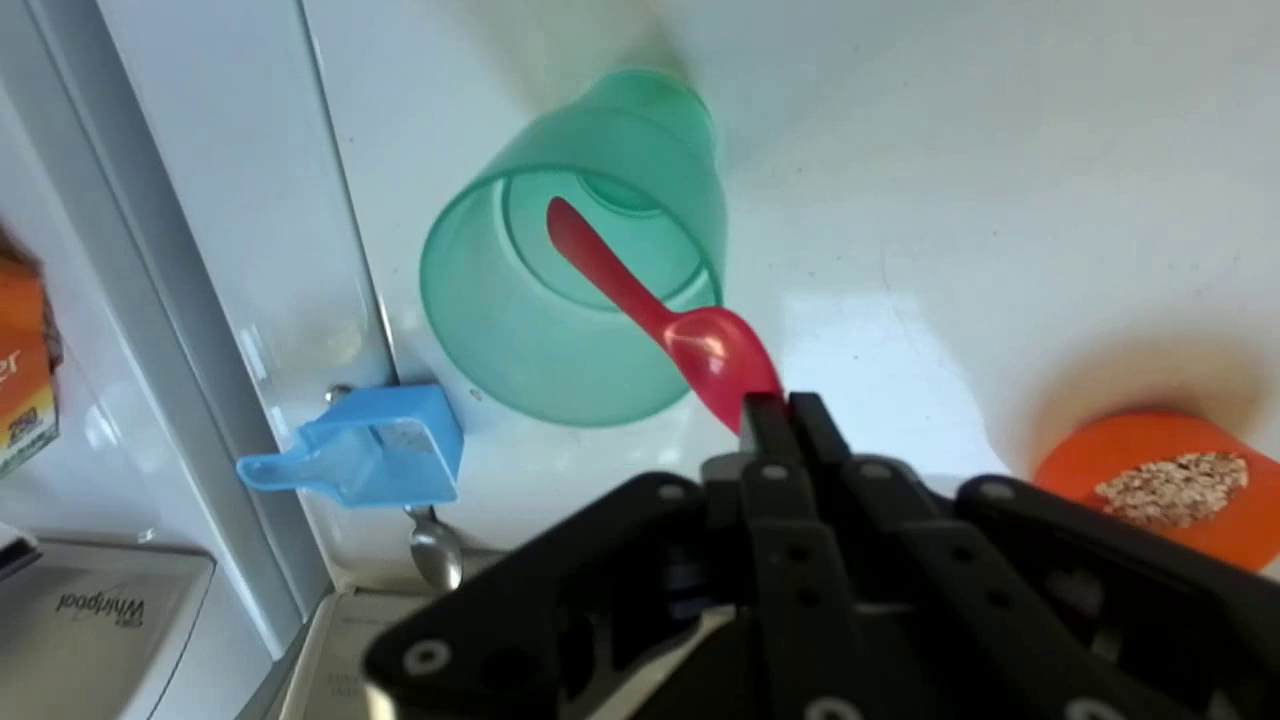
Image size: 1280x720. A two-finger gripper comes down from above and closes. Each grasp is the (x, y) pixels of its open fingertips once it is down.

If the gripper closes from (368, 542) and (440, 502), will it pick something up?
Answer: No

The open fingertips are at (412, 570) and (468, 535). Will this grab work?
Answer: Yes

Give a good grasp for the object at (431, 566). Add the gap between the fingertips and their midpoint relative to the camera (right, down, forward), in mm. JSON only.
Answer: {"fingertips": [[395, 535], [478, 565]], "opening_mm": 60, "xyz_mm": [-142, 129, 505]}

